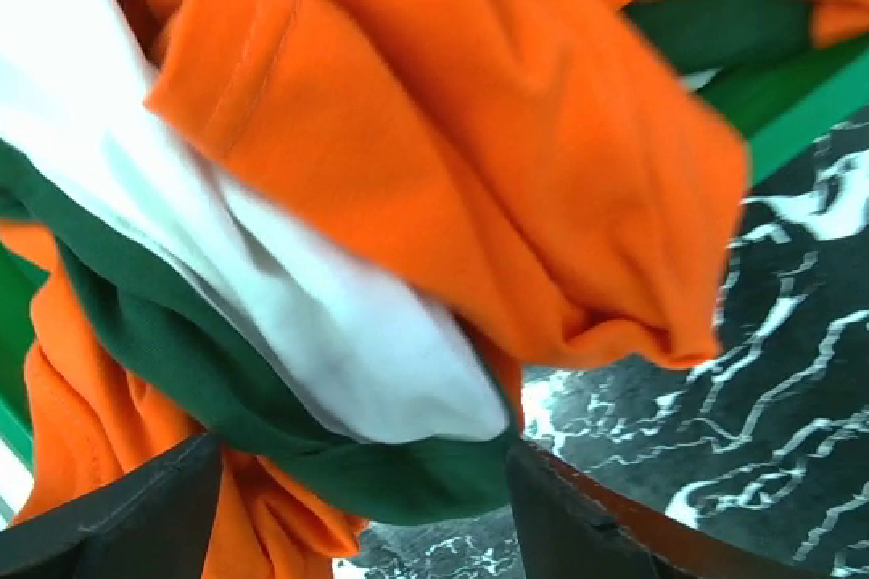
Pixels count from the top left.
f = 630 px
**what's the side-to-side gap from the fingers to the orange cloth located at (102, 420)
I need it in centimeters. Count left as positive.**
6.9

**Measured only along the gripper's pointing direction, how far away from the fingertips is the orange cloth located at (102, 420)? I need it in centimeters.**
1.6

